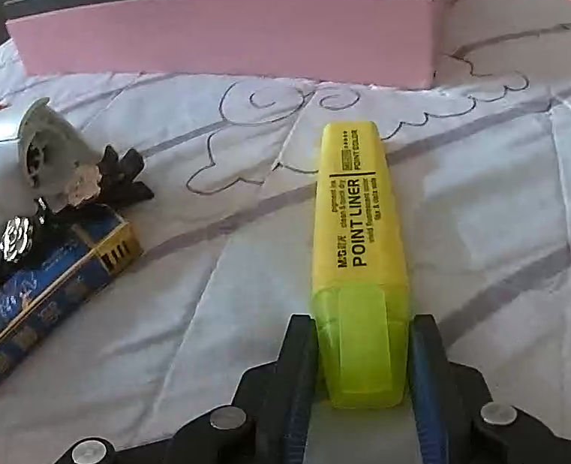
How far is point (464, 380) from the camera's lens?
0.283 feet

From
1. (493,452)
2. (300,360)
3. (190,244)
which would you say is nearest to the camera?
(493,452)

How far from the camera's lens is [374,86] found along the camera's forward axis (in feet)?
0.66

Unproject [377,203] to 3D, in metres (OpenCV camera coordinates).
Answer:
(0.026, -0.008, 0.131)

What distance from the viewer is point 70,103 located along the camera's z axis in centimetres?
23.4

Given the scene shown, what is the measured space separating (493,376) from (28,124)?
0.530ft

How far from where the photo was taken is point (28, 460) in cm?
10.6

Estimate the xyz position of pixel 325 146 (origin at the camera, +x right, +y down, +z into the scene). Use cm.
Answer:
(1.3, -2.9, 15.5)

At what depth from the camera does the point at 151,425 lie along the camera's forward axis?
0.362ft

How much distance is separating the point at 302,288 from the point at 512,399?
0.213 feet

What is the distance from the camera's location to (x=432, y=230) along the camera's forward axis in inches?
5.41

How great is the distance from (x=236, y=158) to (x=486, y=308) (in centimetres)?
10.7

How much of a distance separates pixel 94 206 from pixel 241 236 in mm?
54

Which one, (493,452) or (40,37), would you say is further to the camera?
(40,37)

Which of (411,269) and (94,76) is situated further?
(94,76)

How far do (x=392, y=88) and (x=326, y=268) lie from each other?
0.12 m

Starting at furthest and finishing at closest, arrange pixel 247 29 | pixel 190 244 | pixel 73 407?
1. pixel 247 29
2. pixel 190 244
3. pixel 73 407

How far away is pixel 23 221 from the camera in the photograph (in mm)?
142

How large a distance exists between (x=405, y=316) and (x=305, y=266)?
39 mm

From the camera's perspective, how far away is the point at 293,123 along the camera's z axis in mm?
188

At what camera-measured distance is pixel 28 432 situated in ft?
0.37

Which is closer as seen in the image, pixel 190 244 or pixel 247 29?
pixel 190 244

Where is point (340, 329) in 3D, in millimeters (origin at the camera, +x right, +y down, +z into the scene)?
(12, 23, 106)
